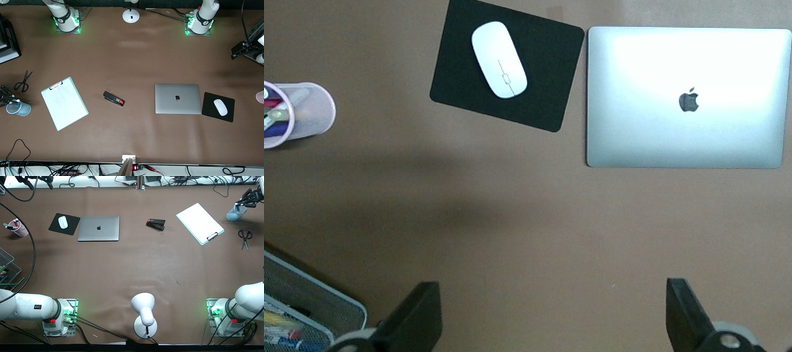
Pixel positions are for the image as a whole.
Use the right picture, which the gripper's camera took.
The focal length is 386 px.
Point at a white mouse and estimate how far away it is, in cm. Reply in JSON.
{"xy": [500, 58], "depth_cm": 56.4}
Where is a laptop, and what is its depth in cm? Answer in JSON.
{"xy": [687, 97], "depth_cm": 58.1}
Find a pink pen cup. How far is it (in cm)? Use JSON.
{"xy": [304, 113], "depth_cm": 54.9}
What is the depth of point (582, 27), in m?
0.575
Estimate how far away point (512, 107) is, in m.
0.593
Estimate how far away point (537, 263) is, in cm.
62.9
